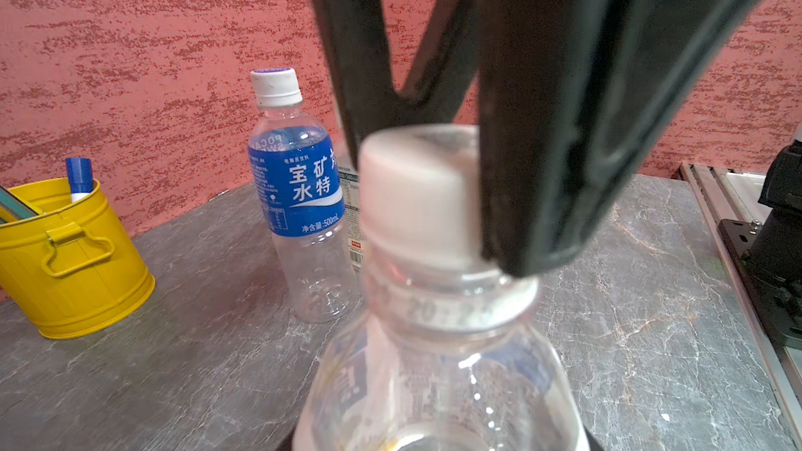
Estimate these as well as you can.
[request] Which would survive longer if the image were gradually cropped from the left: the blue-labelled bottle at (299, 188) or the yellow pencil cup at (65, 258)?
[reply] The blue-labelled bottle
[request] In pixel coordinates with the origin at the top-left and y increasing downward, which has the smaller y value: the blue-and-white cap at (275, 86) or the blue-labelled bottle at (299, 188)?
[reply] The blue-and-white cap
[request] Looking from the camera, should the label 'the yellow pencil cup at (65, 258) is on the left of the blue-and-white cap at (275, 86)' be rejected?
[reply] No
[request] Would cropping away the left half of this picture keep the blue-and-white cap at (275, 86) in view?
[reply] No
